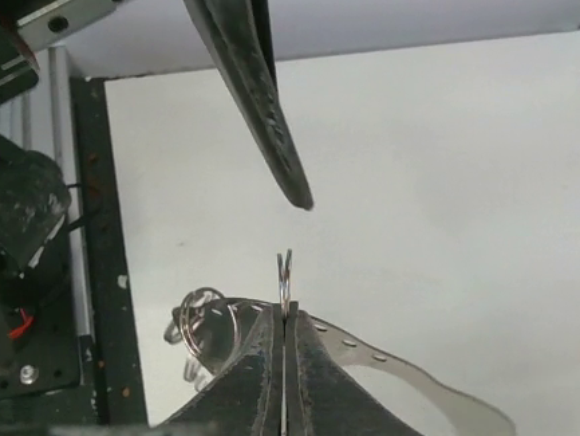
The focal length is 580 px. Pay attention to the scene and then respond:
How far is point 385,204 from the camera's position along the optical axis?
57.4cm

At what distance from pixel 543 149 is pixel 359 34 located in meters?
0.277

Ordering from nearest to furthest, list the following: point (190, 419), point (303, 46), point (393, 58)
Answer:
1. point (190, 419)
2. point (393, 58)
3. point (303, 46)

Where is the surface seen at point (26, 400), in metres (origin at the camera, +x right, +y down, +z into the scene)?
(-0.201, 0.139, 0.429)

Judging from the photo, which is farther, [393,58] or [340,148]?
[393,58]

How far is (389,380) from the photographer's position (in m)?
0.467

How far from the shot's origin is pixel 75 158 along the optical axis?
581 mm

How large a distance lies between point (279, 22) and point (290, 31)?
0.069 ft

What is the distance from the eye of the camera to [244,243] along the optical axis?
0.533 meters

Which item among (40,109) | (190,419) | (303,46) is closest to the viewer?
(190,419)

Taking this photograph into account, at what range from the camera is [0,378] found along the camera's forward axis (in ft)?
1.418

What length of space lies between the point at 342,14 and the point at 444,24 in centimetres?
15.0

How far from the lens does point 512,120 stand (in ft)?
2.163

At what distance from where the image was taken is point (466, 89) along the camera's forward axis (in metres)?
0.685

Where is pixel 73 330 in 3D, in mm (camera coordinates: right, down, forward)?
(-174, 90, 457)

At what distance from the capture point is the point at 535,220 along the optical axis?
0.576 metres

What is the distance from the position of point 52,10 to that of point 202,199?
394mm

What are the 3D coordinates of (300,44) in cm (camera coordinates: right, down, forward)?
(1.4, -21.9, 75.3)

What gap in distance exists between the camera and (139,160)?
0.585 m

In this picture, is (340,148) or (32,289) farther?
(340,148)

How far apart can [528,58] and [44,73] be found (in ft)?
1.877

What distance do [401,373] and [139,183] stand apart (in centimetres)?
30.4
